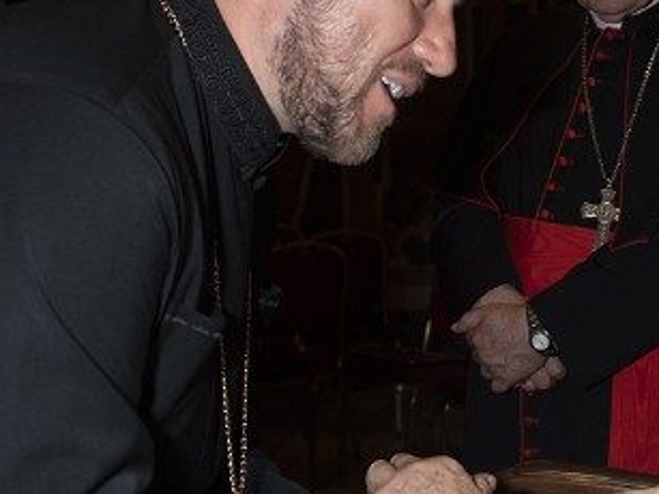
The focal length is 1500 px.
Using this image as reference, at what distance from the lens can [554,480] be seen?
8.64 ft

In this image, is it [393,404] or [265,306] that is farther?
[393,404]

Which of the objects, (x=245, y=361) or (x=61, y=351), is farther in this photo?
(x=245, y=361)

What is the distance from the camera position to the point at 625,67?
381 centimetres

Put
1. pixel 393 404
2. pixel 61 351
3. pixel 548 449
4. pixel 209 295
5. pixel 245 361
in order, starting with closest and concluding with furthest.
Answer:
pixel 61 351 → pixel 209 295 → pixel 245 361 → pixel 548 449 → pixel 393 404

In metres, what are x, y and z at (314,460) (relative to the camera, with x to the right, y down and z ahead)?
(-0.07, 1.01, 7.16)

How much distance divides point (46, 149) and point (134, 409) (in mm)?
282

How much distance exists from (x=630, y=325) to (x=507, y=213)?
56cm

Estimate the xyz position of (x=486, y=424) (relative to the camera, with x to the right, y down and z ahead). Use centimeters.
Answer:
(38, 43, 366)

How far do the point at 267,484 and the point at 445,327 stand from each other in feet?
5.54

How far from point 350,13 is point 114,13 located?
0.29 metres

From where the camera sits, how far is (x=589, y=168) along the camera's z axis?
12.3 feet

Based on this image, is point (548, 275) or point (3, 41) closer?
point (3, 41)

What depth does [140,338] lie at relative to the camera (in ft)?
5.13

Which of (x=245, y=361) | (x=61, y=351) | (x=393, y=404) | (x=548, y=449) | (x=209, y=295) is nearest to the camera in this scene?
(x=61, y=351)

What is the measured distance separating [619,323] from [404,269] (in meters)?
5.79

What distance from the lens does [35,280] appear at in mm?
1442

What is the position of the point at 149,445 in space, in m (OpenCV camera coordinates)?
(-0.18, 0.20, 1.57)

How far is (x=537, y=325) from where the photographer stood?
11.1ft

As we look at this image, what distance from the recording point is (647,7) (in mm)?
3757

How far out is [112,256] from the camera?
1505 millimetres

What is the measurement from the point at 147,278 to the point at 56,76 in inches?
9.2

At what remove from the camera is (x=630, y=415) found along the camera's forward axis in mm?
3486
